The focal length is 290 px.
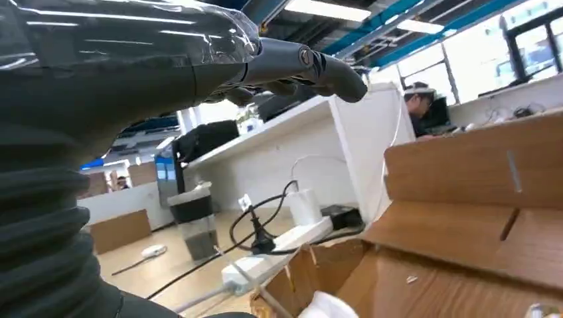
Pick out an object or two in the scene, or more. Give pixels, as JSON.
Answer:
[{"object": "power strip", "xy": [279, 255]}]

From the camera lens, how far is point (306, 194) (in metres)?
0.590

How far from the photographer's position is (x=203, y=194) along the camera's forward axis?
29.92 inches

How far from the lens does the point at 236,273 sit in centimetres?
45.6
